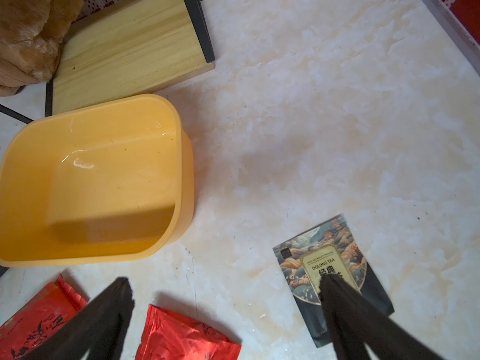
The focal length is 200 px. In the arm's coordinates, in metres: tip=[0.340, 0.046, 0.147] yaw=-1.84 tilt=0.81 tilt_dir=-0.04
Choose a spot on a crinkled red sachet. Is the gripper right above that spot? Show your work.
Crinkled red sachet: pixel (178, 338)
Spot straight below the gripper: (253, 268)
Gap right in the picture ≈ -0.079 m
Gap up in the picture ≈ -0.064 m
Picture right, in the arm's axes = (cos(yaw), sin(yaw)) = (cos(-1.84), sin(-1.84)) = (-0.266, -0.964)
Picture up, in the arm's axes = (-sin(yaw), cos(yaw)) = (0.964, -0.266)
Move = gap right × picture right + gap up × picture up = -0.079 × (-0.266, -0.964) + (-0.064) × (0.964, -0.266) = (-0.041, 0.093) m
Target = tip + move = (0.340, 0.046) + (-0.041, 0.093) = (0.299, 0.139) m
Length of the move = √((-0.041)² + 0.093²) = 0.102 m
Lined up (within 0.02 m)? 0.102 ≥ 0.02, so no
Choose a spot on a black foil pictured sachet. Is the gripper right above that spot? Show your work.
Black foil pictured sachet: pixel (325, 240)
Spot straight below the gripper: (253, 268)
Gap right in the picture ≈ 0.076 m
Gap up in the picture ≈ 0.027 m
Picture right, in the arm's axes = (cos(yaw), sin(yaw)) = (cos(-1.84), sin(-1.84)) = (-0.266, -0.964)
Picture up, in the arm's axes = (-sin(yaw), cos(yaw)) = (0.964, -0.266)
Move = gap right × picture right + gap up × picture up = 0.076 × (-0.266, -0.964) + 0.027 × (0.964, -0.266) = (0.006, -0.080) m
Target = tip + move = (0.340, 0.046) + (0.006, -0.080) = (0.346, -0.034) m
Length of the move = √(0.006² + (-0.080)²) = 0.080 m
Lined up (within 0.02 m)? 0.080 ≥ 0.02, so no
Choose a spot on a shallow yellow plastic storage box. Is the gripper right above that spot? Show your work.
Shallow yellow plastic storage box: pixel (94, 195)
Spot straight below the gripper: (253, 268)
Gap right in the picture ≈ -0.225 m
Gap up in the picture ≈ 0.085 m
Picture right, in the arm's axes = (cos(yaw), sin(yaw)) = (cos(-1.84), sin(-1.84)) = (-0.266, -0.964)
Picture up, in the arm's axes = (-sin(yaw), cos(yaw)) = (0.964, -0.266)
Move = gap right × picture right + gap up × picture up = -0.225 × (-0.266, -0.964) + 0.085 × (0.964, -0.266) = (0.142, 0.194) m
Target = tip + move = (0.340, 0.046) + (0.142, 0.194) = (0.482, 0.240) m
Length of the move = √(0.142² + 0.194²) = 0.240 m
Lined up (within 0.02 m)? 0.240 ≥ 0.02, so no
